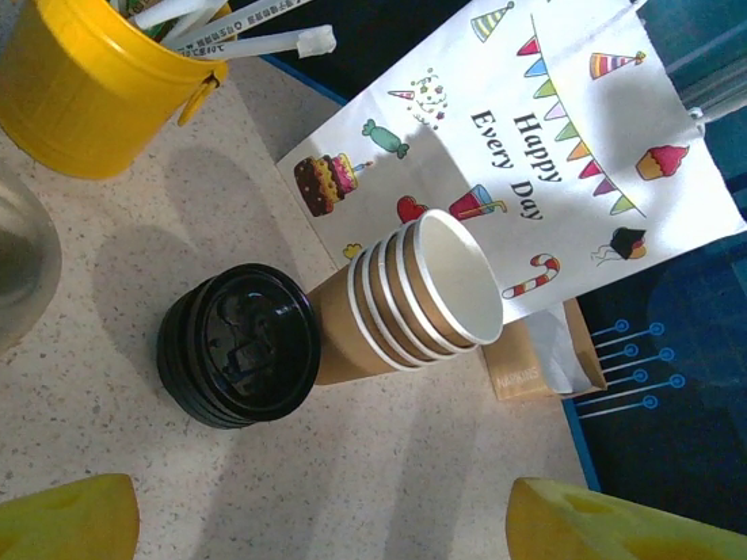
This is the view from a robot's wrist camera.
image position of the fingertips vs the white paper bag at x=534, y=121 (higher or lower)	Lower
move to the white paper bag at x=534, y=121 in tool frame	0.140 m right, 0.027 m up, 0.303 m forward
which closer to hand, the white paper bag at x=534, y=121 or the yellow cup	The yellow cup
